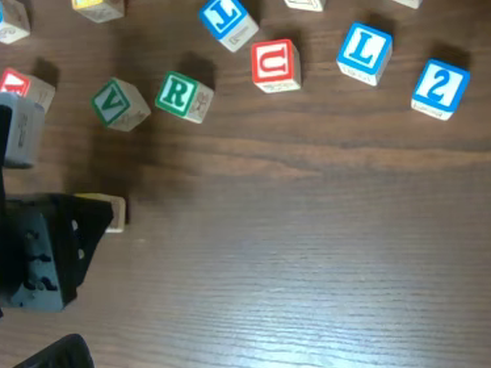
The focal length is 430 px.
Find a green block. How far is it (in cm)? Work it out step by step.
Position in the image: (175, 97)
Opposite edges: (169, 112), (184, 77)
Span in the image = sqrt((184 - 169)**2 + (112 - 77)**2) = 38 px
Real span ~ 2.9 cm
Distance = focal length * real span / span in the image = 430 * 2.9 / 38 = 32.8 cm
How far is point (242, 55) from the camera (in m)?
0.348
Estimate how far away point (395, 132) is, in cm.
32.1
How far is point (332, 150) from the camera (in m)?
0.332
